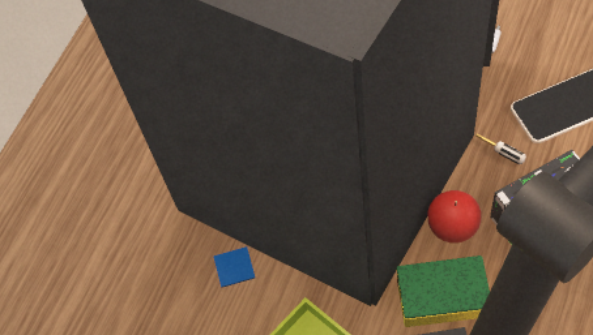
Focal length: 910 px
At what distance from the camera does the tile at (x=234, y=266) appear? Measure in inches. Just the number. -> 48.8
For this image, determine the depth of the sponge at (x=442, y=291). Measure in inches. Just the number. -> 45.5
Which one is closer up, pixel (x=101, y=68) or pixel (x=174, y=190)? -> pixel (x=174, y=190)
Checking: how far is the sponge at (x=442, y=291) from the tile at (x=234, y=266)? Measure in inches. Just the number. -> 11.1
